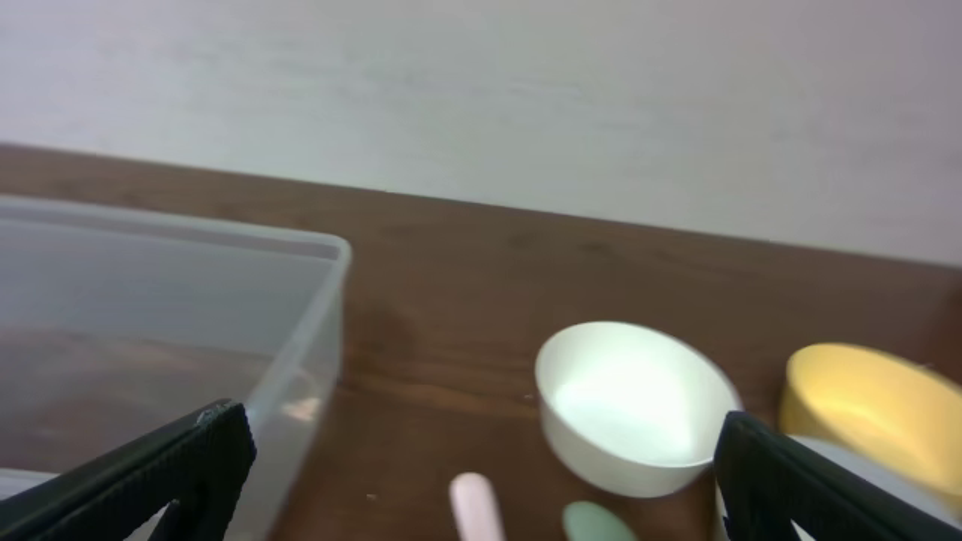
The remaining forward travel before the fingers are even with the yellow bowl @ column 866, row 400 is 20.5 cm.
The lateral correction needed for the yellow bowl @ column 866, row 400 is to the right.
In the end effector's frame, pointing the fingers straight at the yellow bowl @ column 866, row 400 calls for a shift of 27.7 cm right and 15.8 cm down.
